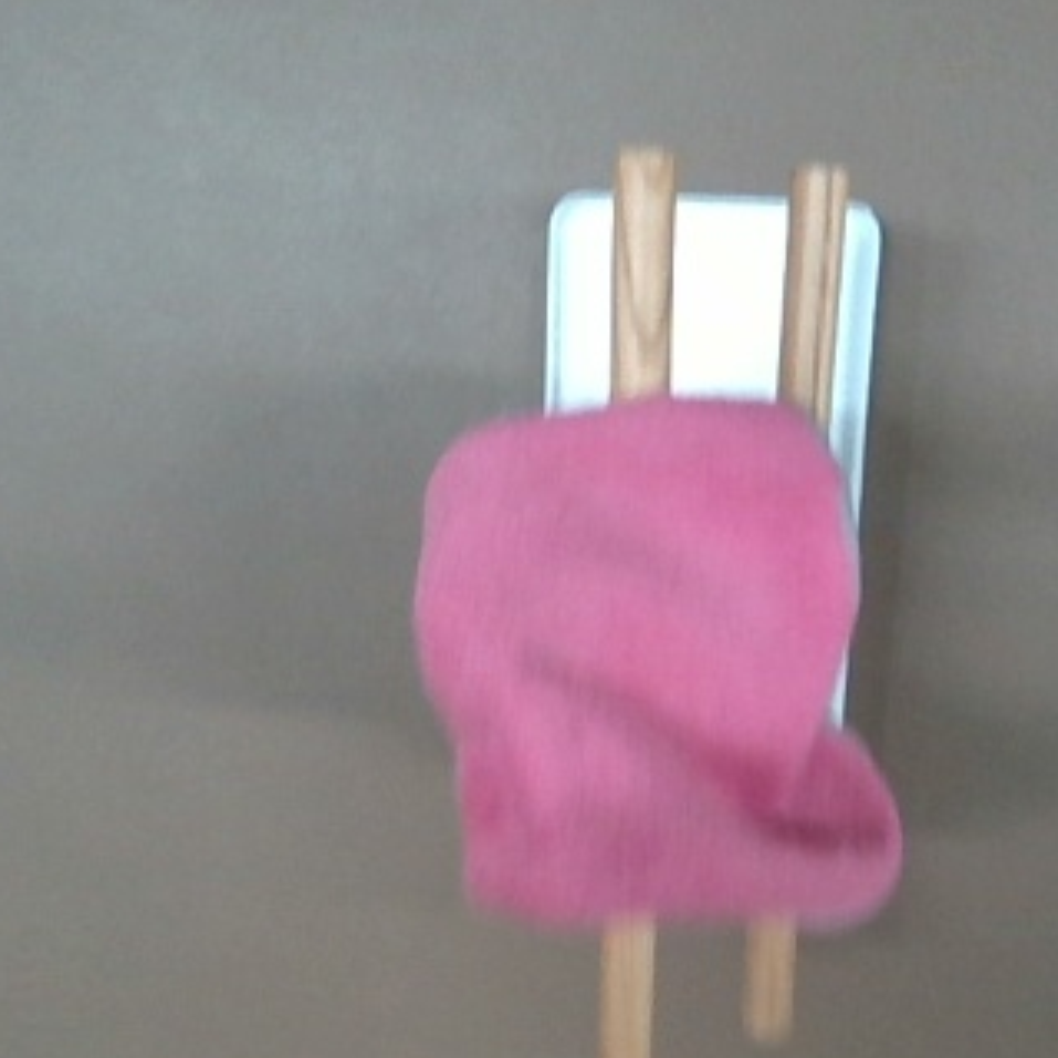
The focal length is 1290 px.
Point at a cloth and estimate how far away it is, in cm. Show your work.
Location: (635, 601)
Edge pixels: (606, 412), (689, 919)
Span in the image = √((689 - 606)² + (919 - 412)²) = 514 px
Actual span ≈ 11.7 cm
Distance from the camera = focal length · actual span / span in the image = 1290 · 11.7 / 514 = 29.4 cm
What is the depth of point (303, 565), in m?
0.45
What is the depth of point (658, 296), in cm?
30.1
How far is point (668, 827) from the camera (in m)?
0.28
